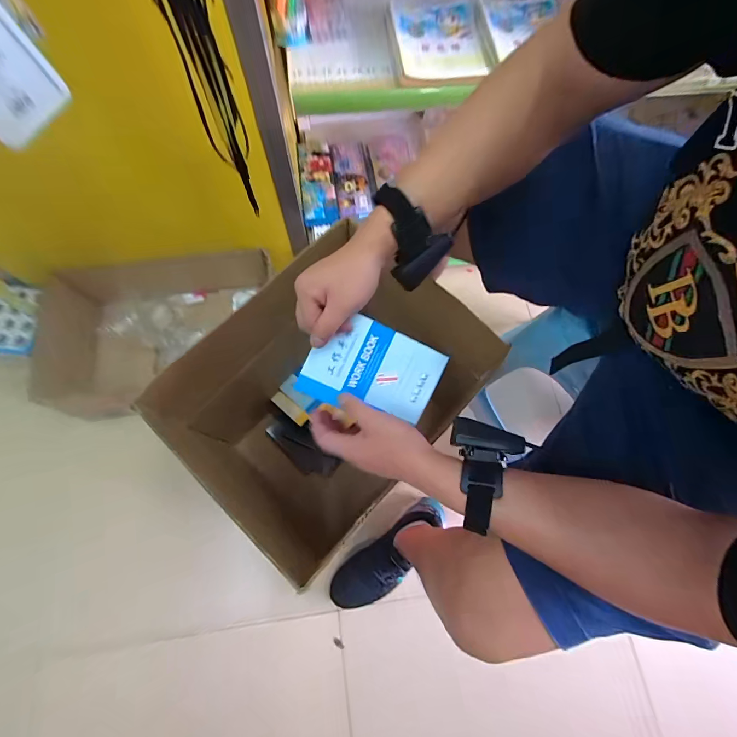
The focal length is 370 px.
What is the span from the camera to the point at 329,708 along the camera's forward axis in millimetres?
1094

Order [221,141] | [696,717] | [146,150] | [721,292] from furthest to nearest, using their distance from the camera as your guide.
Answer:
[696,717], [146,150], [221,141], [721,292]

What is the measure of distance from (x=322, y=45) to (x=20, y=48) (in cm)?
44.8

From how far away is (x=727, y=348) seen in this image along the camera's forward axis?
25.8 centimetres

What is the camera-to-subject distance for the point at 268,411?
2.851 ft

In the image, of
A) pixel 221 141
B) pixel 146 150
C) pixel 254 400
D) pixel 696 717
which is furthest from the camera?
pixel 696 717

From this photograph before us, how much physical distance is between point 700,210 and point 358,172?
30.61 inches

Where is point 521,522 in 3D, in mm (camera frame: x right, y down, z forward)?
(133, 135, 319)

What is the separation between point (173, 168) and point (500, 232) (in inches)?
21.47

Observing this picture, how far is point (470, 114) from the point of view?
330 millimetres

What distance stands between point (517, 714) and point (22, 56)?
1574mm

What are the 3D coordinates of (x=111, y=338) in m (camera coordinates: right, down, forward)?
(-0.642, -0.074, 0.920)

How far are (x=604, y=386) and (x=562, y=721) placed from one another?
43.78 inches

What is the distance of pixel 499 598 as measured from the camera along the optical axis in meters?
0.34

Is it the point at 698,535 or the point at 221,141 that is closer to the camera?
the point at 698,535

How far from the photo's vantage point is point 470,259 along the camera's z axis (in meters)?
0.54

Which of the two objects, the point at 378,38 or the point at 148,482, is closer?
the point at 378,38

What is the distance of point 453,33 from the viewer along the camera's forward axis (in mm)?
623

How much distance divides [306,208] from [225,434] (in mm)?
541

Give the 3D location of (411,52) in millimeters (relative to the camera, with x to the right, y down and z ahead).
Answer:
(71, -524, 613)

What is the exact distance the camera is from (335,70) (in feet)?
1.99

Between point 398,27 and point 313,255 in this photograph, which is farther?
point 398,27

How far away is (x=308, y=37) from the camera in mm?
622
